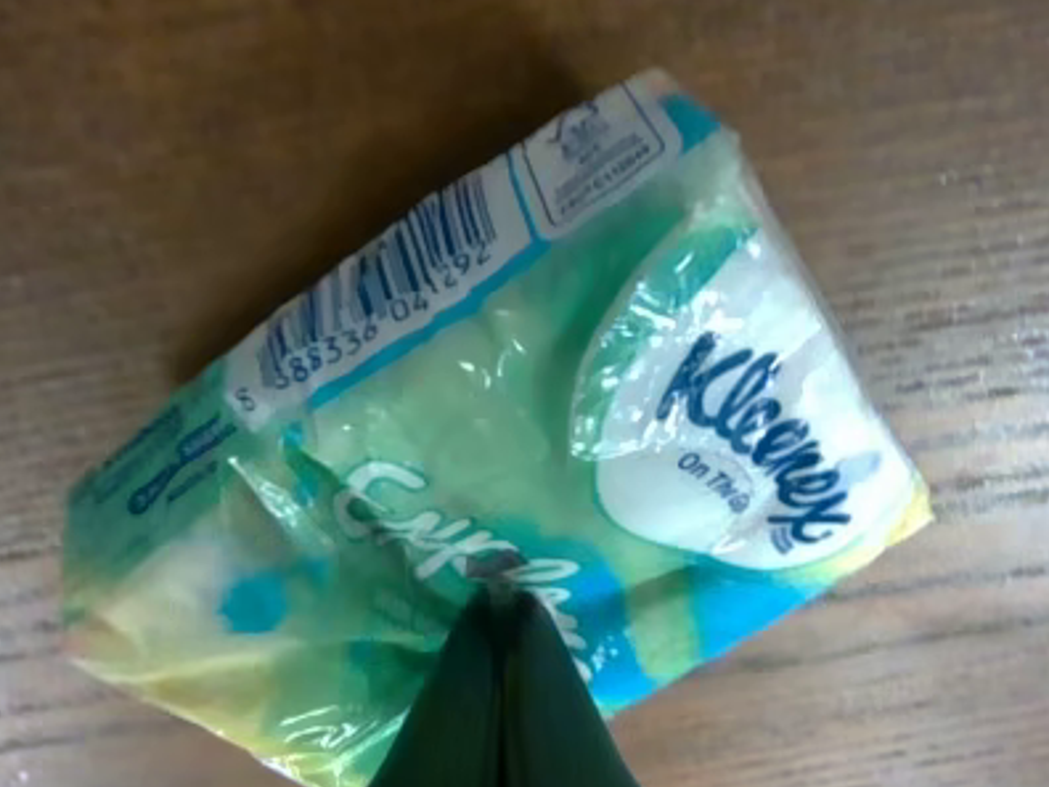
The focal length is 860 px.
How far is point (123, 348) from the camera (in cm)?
9.8
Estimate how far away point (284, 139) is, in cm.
9.1
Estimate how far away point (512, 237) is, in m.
0.074
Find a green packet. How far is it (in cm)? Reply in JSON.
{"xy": [547, 409], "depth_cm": 7.5}
